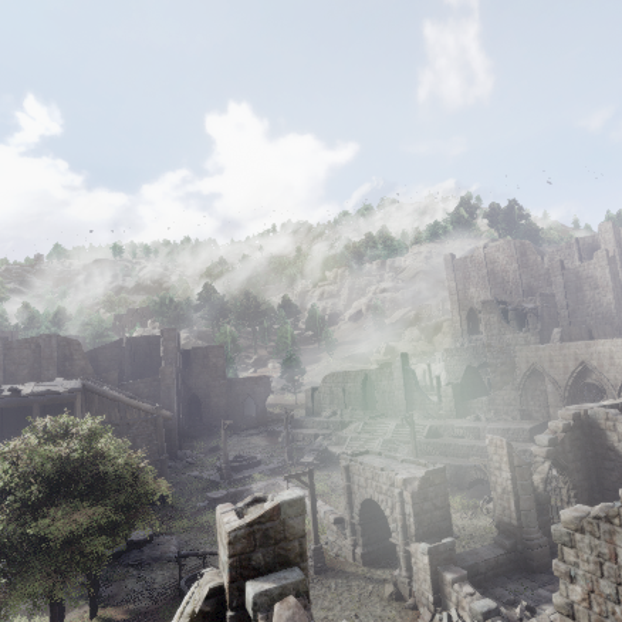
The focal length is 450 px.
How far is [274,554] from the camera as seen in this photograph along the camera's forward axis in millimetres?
7441

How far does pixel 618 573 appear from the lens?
10804 mm

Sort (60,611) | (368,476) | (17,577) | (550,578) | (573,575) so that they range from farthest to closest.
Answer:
(368,476) > (550,578) > (60,611) > (17,577) > (573,575)

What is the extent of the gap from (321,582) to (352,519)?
3270mm

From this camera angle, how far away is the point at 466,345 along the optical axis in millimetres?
58243

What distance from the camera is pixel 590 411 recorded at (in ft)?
71.9

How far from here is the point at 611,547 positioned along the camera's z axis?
35.9 feet

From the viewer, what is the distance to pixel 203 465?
43.5 m

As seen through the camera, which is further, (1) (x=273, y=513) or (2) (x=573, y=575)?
(2) (x=573, y=575)

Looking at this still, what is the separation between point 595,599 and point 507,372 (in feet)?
128

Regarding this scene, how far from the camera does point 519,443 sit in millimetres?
32849

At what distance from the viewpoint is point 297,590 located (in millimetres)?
6788

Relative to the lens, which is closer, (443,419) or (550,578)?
(550,578)

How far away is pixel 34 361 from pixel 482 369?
4849cm

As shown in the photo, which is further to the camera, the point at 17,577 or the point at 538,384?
the point at 538,384

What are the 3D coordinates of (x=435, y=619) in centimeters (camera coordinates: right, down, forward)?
(471, 1157, 1716)

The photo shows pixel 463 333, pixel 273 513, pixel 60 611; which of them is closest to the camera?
pixel 273 513

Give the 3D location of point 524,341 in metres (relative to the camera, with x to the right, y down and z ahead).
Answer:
(22.50, 3.26, 46.37)

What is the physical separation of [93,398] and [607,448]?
3181cm

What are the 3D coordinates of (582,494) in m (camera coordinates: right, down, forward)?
(13.16, 8.89, 21.43)

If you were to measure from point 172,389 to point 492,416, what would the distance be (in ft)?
97.0

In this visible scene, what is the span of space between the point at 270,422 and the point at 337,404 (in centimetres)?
1194

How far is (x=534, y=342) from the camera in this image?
4561 cm
